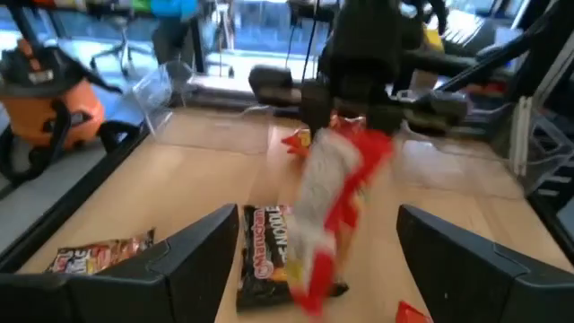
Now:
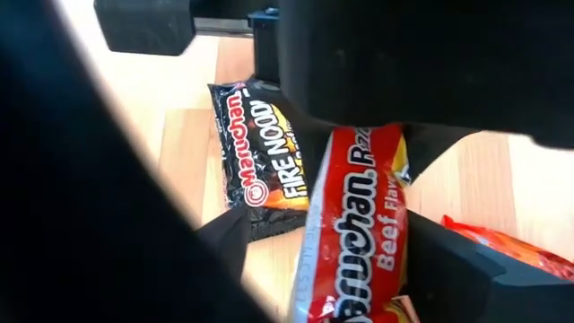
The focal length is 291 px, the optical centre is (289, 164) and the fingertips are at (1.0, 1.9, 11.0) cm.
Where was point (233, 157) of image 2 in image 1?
[251, 247]
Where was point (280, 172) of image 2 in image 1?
[283, 256]
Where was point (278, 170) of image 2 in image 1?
[282, 254]
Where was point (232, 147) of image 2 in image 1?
[252, 240]
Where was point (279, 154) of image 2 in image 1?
[284, 244]
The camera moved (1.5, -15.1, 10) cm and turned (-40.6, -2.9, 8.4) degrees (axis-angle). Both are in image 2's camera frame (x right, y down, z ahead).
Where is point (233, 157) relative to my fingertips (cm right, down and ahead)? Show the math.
Match in image 1: (251, 247)
Lens distortion: small
With the camera's turn undone = (251, 247) rotated by (40.6, 2.9, -8.4) degrees = (262, 35)
Disparity in y = 35 − 157 = -122 px
Pixels from centre = 35 − 164 = -129 px
Depth = (focal length × move down − pixels from centre × move ahead) / disparity = (291 × (-15.1) − (-129) × 10) / (-122) = (-4394.1 − (-1290)) / (-122) = -3104.1 / (-122) = 25.4 cm
Right of the camera = (x − centre x) × depth / focal length = (233 − 289) × 25.4 / 291 = -4.9 cm
Down from the camera = (y − centre y) × depth / focal length = (157 − 164) × 25.4 / 291 = -0.6 cm
Offset = (right, down, depth) − fingertips = (-4.9, -0.6, 25.4) − (1.0, 1.9, 11.0) = (-5.9, -2.5, 14.4) cm
Between the fingers? no
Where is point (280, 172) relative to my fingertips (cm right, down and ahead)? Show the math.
Match in image 1: (283, 256)
Lens distortion: small
With the camera's turn undone = (283, 256) rotated by (40.6, 2.9, -8.4) degrees = (296, 40)
Disparity in y = 40 − 172 = -132 px
Pixels from centre = 40 − 164 = -124 px
Depth = (focal length × move down − pixels from centre × move ahead) / disparity = (291 × (-15.1) − (-124) × 10) / (-132) = (-4394.1 − (-1240)) / (-132) = -3154.1 / (-132) = 23.9 cm
Right of the camera = (x − centre x) × depth / focal length = (280 − 289) × 23.9 / 291 = -0.7 cm
Down from the camera = (y − centre y) × depth / focal length = (172 − 164) × 23.9 / 291 = 0.7 cm
Offset = (right, down, depth) − fingertips = (-0.7, 0.7, 23.9) − (1.0, 1.9, 11.0) = (-1.7, -1.2, 12.9) cm
Between the fingers? no
